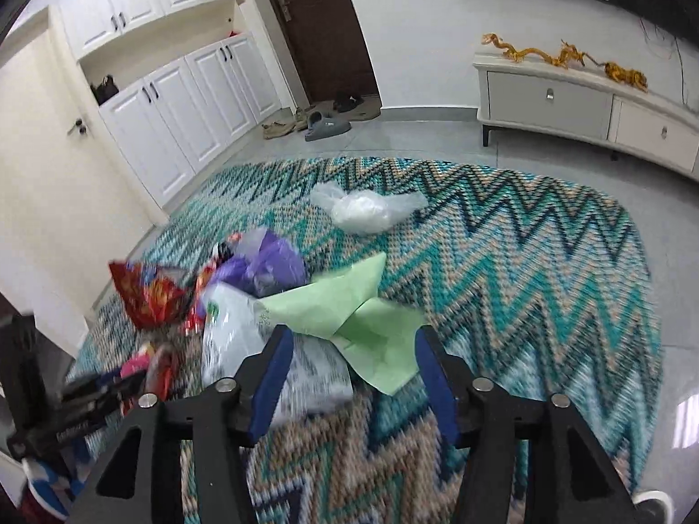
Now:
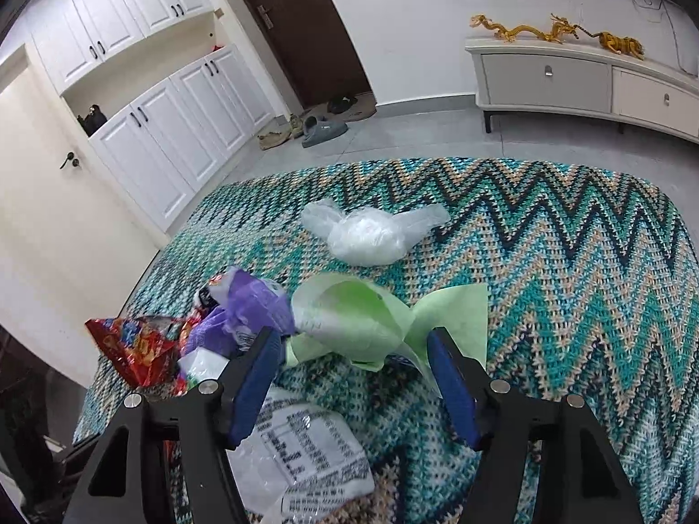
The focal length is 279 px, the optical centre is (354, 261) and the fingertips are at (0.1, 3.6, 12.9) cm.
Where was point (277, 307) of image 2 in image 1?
[295, 261]
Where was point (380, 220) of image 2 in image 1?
[374, 198]
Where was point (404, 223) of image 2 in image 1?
[392, 203]
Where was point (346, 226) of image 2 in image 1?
[347, 201]
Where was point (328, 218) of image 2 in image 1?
[333, 195]
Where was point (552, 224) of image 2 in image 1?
[510, 217]
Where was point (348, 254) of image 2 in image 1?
[346, 222]
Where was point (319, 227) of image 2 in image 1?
[325, 201]
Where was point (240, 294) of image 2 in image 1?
[270, 248]
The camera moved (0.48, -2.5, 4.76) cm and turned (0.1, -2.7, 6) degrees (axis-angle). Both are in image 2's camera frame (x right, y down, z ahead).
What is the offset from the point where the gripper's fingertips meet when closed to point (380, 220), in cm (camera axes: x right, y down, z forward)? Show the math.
Match in image 1: (374, 198)
Lens distortion: small
Without the rotation = (374, 198) rotated by (-0.1, 2.7, -6) degrees = (381, 196)
Parallax in y = 196 - 220 = -24 px
Pixels from centre = 196 - 261 = -65 px
Depth = (focal length * move down - pixels from centre * move ahead) / parallax = (279 * (-2.5) - (-65) * 4.76) / (-24) = (-697.5 - (-309.4)) / (-24) = -388.1 / (-24) = 16.2 cm
Right of the camera = (x - centre x) * depth / focal length = (380 - 354) * 16.2 / 279 = 1.5 cm
Down from the camera = (y - centre y) * depth / focal length = (220 - 261) * 16.2 / 279 = -2.4 cm
Offset = (right, down, depth) - fingertips = (1.5, -2.4, 16.2) - (0.1, 3.6, 12.9) = (1.4, -6.0, 3.3) cm
If I closed now, would that point be between the fingertips? no
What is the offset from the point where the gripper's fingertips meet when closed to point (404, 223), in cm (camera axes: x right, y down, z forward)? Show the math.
Match in image 1: (392, 203)
Lens distortion: too large to triangulate
Depth ≈ 15.5 cm
Right of the camera = (x - centre x) * depth / focal length = (404 - 354) * 15.5 / 279 = 2.8 cm
Down from the camera = (y - centre y) * depth / focal length = (223 - 261) * 15.5 / 279 = -2.1 cm
Offset = (right, down, depth) - fingertips = (2.8, -2.1, 15.5) - (0.1, 3.6, 12.9) = (2.7, -5.7, 2.6) cm
If I closed now, would that point be between the fingertips? no
